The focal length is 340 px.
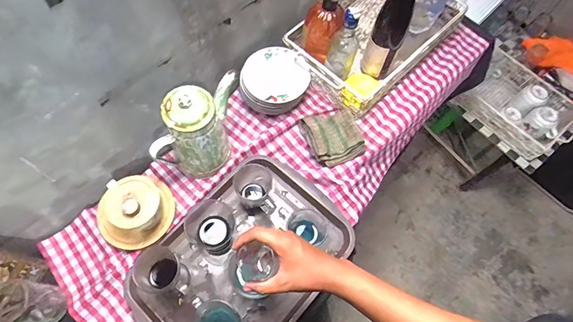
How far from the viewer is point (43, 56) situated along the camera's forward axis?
43.3 centimetres

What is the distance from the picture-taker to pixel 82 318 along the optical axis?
0.614 meters

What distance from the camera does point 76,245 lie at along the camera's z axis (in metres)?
0.682

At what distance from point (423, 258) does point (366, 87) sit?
985mm

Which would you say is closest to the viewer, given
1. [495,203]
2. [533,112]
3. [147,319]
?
[147,319]

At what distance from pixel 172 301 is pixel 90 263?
0.193 m

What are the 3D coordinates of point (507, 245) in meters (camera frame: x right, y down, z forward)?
(0.981, 0.381, 1.571)

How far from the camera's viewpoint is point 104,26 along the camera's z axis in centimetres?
46.8

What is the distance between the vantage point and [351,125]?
2.569 feet

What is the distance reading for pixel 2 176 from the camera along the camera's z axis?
1.643 feet

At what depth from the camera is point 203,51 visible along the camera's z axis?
2.205 ft

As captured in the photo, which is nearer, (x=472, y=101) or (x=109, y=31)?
(x=109, y=31)

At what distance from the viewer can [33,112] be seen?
0.477m

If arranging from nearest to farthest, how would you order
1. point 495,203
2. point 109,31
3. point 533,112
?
point 109,31 → point 533,112 → point 495,203

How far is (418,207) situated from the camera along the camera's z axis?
158.8cm

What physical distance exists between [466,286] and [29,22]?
166.0cm

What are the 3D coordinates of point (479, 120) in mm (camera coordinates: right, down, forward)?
(692, -144, 1279)

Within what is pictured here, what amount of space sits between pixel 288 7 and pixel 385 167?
0.440 metres

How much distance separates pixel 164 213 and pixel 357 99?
481 millimetres

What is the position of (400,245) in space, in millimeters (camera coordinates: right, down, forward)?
(493, 369, 1501)

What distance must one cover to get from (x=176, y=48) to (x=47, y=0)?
9.19 inches

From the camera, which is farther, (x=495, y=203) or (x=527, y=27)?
(x=495, y=203)
